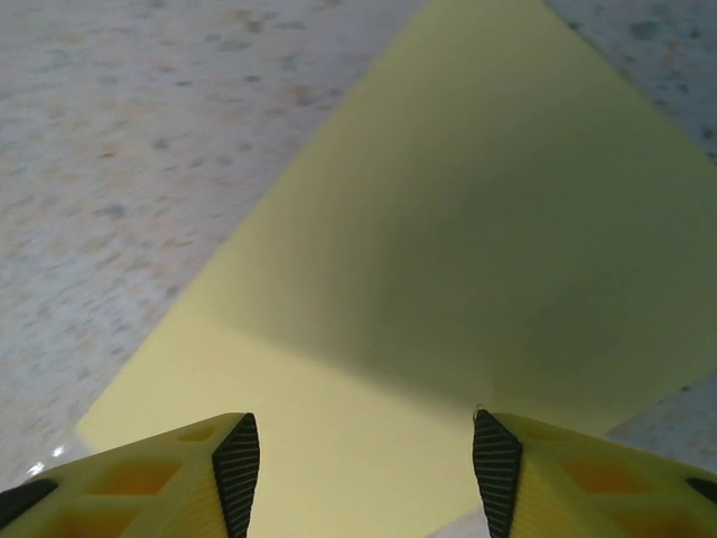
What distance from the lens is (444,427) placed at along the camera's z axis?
4.37 inches

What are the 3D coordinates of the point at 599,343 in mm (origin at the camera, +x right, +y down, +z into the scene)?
(52, 15, 95)

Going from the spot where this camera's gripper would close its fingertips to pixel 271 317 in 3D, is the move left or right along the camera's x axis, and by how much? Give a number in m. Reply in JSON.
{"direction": "left", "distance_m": 0.026}

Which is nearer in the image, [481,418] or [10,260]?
[481,418]

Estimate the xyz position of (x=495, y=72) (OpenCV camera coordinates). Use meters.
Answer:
(0.028, -0.042, 0.091)

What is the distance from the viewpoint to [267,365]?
0.408 ft

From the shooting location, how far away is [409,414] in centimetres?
11.3

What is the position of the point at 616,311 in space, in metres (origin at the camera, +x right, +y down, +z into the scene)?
(0.055, 0.008, 0.093)

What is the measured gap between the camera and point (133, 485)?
0.071 meters

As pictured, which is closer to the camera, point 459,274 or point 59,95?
point 459,274

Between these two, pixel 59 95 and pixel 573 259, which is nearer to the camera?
pixel 573 259

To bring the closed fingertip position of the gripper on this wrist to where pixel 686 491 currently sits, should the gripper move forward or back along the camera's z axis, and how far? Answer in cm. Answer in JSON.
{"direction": "back", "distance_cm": 3.3}

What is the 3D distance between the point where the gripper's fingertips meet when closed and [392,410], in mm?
23

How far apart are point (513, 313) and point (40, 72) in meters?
0.149

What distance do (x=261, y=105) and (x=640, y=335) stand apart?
0.102m

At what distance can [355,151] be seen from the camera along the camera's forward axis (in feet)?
0.339

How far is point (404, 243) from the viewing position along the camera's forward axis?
0.104m

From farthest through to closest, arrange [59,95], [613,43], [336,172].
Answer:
[59,95], [336,172], [613,43]

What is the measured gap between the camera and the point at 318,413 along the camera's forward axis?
0.122 metres

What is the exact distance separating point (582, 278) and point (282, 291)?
72 millimetres

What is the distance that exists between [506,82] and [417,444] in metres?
0.089

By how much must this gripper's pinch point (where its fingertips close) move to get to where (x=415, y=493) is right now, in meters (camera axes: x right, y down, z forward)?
(0.013, 0.025, 0.025)

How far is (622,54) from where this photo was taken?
8.3 cm

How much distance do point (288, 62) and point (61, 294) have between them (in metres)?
0.109

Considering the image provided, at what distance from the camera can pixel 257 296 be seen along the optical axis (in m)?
0.120

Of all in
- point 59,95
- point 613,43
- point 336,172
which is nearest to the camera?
point 613,43

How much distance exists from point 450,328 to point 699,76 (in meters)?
0.069
